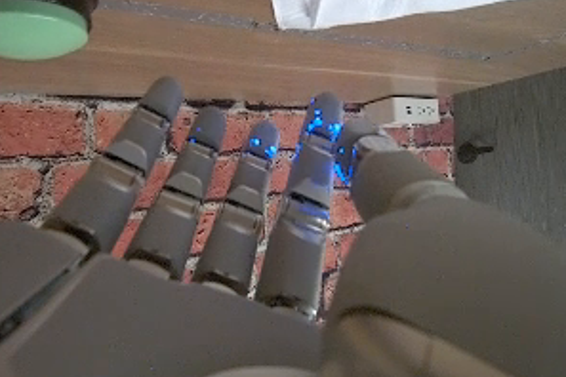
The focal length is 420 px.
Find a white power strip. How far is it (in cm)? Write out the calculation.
Location: (401, 109)
Edge pixels: (363, 111), (439, 111)
Size in the image = 439 - 363 = 76 px
Real size ≈ 15.0 cm
Depth = focal length × real size / size in the image = 420 × 15.0 / 76 = 82.9 cm
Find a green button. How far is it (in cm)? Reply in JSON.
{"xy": [20, 27], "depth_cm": 23.3}
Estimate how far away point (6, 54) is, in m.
0.256
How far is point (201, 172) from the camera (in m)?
0.141
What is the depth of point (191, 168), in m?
0.141
